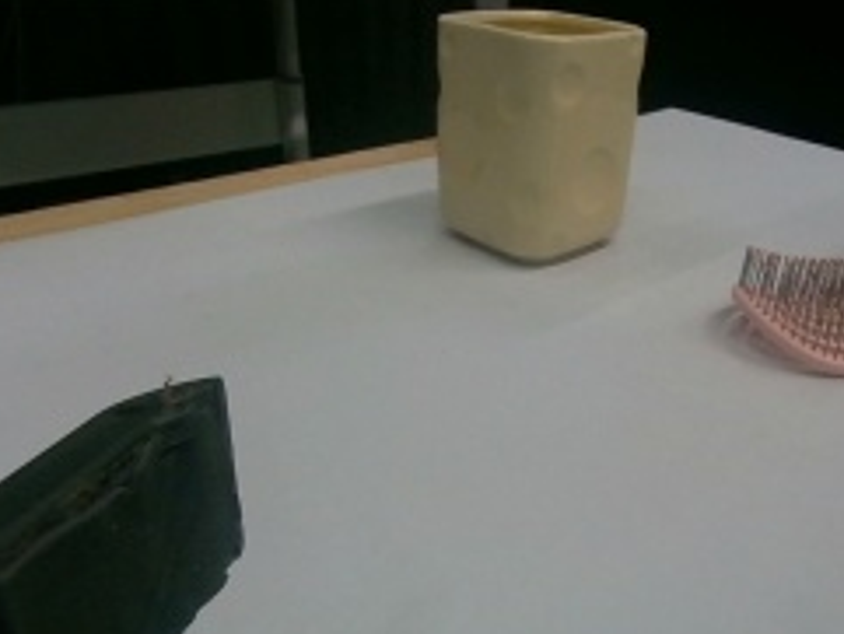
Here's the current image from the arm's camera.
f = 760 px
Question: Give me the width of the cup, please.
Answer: 9.8 cm

